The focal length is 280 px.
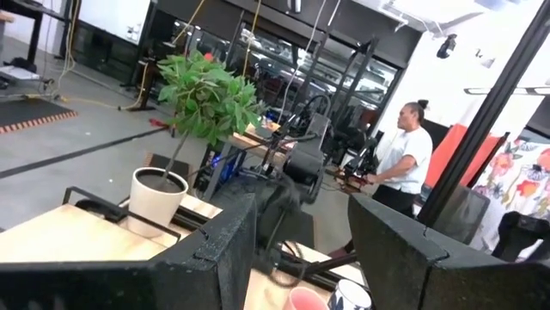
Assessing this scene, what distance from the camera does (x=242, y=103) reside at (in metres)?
0.618

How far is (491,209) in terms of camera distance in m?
2.818

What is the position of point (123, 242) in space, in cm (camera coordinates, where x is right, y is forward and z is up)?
(-25.8, 46.1, -14.1)

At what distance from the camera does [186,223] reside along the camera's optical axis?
0.841 meters

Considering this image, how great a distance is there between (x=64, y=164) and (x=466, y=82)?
5.203m

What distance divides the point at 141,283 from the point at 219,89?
0.578 metres

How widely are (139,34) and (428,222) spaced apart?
5249mm

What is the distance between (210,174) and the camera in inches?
104.13

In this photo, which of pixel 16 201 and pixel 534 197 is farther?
pixel 534 197

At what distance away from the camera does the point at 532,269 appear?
0.038 meters

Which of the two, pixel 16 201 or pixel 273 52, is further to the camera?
pixel 273 52

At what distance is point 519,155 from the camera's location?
9.043 feet

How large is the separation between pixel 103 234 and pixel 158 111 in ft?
15.554

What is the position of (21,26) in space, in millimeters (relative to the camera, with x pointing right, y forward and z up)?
(-3370, 3623, 1722)

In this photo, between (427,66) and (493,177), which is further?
(427,66)

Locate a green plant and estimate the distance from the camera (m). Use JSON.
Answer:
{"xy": [159, 198], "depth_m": 0.662}

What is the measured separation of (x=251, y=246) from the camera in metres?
0.091

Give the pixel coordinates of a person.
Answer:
(404, 159)

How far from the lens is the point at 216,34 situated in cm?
465.8
